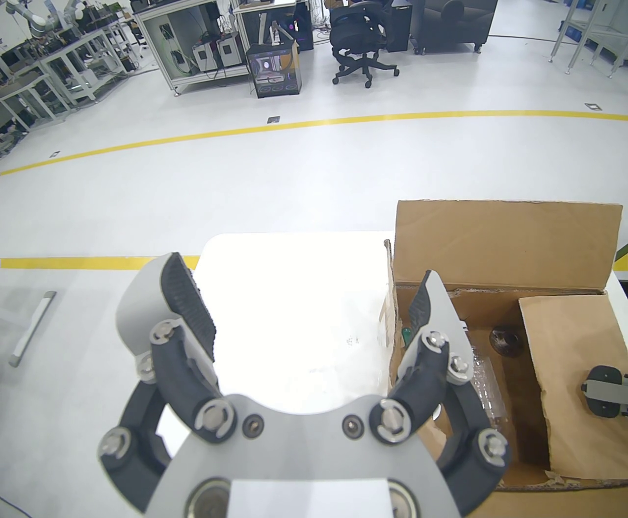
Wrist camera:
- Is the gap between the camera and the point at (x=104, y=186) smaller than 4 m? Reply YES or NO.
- YES
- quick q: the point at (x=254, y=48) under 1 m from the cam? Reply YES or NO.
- NO
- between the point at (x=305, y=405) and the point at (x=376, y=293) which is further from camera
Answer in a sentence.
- The point at (x=376, y=293) is further.
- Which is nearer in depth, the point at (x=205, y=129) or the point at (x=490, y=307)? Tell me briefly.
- The point at (x=490, y=307), by the look of it.
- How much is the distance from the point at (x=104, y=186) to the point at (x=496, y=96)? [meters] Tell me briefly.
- Roughly 3.61 m.
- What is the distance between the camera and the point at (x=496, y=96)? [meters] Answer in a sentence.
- The depth is 1.96 m.
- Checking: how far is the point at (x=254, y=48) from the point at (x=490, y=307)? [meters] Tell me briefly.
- Straight line: 2.97 m.
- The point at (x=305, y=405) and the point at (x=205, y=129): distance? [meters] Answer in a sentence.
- I'd say 2.61 m.
